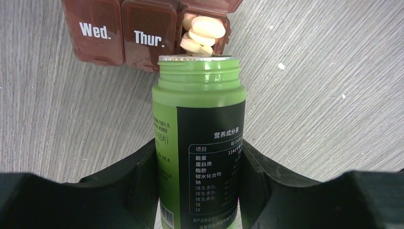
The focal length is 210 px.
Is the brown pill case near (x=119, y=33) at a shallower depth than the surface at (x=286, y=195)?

no

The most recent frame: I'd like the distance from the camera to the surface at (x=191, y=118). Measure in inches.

3.7

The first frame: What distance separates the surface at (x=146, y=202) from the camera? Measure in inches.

3.9

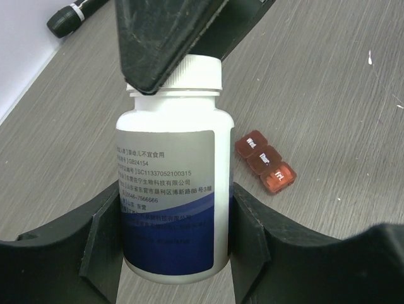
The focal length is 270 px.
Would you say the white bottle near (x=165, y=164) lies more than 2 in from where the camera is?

yes

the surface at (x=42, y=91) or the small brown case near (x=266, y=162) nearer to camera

small brown case near (x=266, y=162)

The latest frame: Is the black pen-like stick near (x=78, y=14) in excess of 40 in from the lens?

no

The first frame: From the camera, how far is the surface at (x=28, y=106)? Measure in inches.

6.4

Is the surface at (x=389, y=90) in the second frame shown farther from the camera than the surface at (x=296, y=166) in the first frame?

yes

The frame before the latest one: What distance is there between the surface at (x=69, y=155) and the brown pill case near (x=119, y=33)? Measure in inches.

5.5

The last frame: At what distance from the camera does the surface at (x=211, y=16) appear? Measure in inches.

3.2

